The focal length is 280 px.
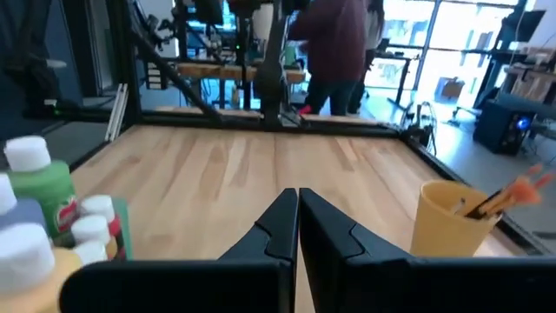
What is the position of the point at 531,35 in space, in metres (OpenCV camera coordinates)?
(3.092, -1.435, 3.398)

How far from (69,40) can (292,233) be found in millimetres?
4172

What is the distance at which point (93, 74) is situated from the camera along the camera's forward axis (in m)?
3.634

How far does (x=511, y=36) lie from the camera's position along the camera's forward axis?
138.06 inches

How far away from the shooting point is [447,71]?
4.380m

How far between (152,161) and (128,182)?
8.6cm

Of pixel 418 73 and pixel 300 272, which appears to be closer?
pixel 300 272

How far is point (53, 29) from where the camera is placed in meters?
2.814

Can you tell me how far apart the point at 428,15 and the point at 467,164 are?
2.723 meters

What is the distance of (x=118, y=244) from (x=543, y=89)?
420.8cm

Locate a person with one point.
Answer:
(334, 52)

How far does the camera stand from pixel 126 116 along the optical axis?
730 mm

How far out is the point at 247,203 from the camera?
1.524 feet

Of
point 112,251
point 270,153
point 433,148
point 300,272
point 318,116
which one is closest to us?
point 112,251

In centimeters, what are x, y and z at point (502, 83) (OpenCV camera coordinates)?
(278.1, -86.7, 343.7)

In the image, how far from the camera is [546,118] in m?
2.880

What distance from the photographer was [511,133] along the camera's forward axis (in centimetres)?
293.4

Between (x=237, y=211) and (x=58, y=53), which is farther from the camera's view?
(x=58, y=53)
